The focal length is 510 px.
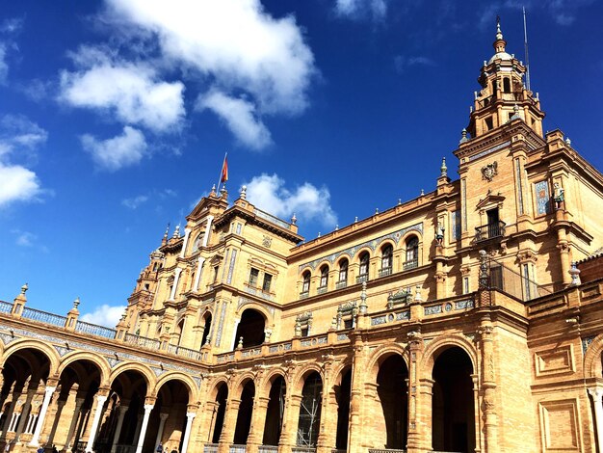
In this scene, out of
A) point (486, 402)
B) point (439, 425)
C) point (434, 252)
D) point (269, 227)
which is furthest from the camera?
point (269, 227)

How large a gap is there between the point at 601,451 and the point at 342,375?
36.5 feet

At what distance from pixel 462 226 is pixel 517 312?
8.54m

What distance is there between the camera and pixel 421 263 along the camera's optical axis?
29000mm

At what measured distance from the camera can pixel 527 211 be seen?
2434cm

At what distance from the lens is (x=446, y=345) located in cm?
1922

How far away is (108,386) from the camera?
2852 cm

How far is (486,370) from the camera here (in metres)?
17.5

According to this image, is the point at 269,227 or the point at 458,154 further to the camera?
the point at 269,227

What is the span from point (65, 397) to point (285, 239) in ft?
61.2

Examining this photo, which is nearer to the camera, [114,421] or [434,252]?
[434,252]

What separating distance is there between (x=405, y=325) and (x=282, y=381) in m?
11.0

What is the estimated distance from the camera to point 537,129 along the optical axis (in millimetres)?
29312

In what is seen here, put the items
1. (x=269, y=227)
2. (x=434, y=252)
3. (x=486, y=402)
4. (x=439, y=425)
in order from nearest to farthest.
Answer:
(x=486, y=402) < (x=439, y=425) < (x=434, y=252) < (x=269, y=227)

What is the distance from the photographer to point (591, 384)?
16.5 meters

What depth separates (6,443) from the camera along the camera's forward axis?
31.7 meters

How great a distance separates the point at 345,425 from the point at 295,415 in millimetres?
2843

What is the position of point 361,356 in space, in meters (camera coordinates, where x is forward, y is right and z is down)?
(22.09, 2.61, 5.61)

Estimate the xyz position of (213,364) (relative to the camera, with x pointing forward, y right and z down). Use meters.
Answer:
(32.97, -5.70, 8.93)

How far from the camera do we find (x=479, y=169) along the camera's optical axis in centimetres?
2750

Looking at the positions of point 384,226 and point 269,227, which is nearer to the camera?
point 384,226

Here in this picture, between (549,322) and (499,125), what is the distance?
527 inches

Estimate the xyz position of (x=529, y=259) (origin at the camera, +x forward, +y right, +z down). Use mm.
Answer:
(23250, 10382, 1515)
